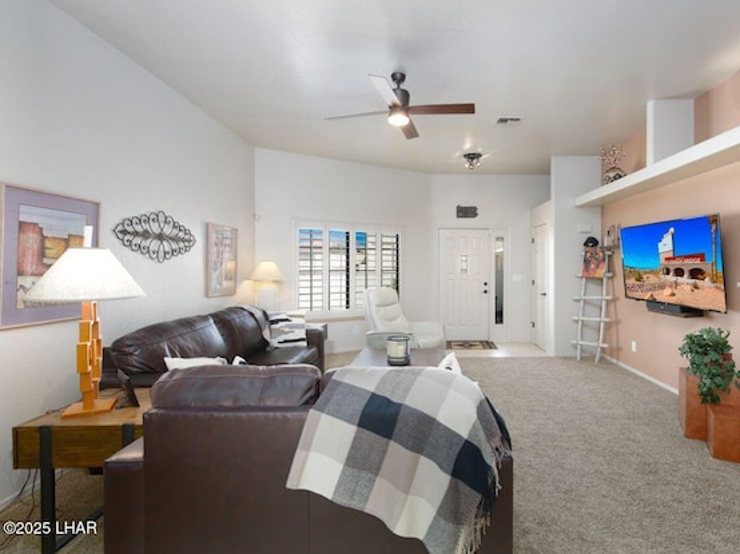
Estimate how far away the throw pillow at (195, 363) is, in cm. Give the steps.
Edge pixels: (164, 363), (227, 363)
Physical span: about 33.1 cm
Span in the image = 227 - 164 = 63 px
Focal length: about 390 px
Depth = focal length * physical span / span in the image = 390 * 33.1 / 63 = 204.9 cm
